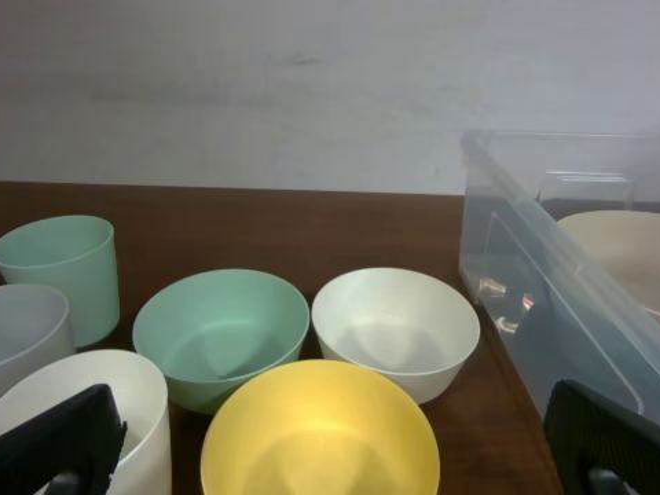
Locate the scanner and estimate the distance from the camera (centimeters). Not visible
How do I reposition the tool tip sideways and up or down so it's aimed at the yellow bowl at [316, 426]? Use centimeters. left 1.3, down 15.5
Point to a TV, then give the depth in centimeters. TV not visible
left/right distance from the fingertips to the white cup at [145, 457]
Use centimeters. left 8.0
